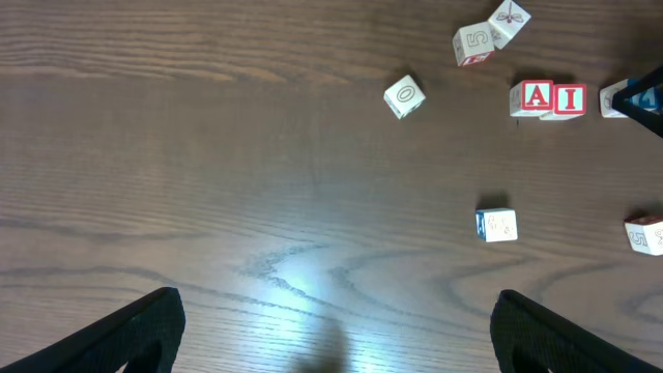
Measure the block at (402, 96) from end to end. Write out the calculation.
Physical size ≈ 3.5 cm
Edges: (389, 107), (418, 86)
Size in the image = sqrt((418 - 389)^2 + (107 - 86)^2) = 36 px
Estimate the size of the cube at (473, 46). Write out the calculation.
Physical size ≈ 3.8 cm
Edges: (468, 25), (477, 63)
Size in the image = sqrt((477 - 468)^2 + (63 - 25)^2) = 39 px
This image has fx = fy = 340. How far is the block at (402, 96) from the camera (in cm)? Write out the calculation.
Depth = focal length * physical size / size in the image = 340 * 3.5 / 36 = 33.1 cm
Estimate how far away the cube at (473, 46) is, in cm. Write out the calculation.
Depth = focal length * physical size / size in the image = 340 * 3.8 / 39 = 33.1 cm
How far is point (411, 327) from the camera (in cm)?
37.4
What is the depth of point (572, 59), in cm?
35.3
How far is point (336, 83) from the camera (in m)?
0.378
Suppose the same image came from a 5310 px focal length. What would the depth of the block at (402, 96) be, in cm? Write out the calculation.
Depth = focal length * physical size / size in the image = 5310 * 3.5 / 36 = 516.2 cm
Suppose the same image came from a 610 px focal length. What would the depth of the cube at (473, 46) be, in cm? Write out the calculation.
Depth = focal length * physical size / size in the image = 610 * 3.8 / 39 = 59.4 cm
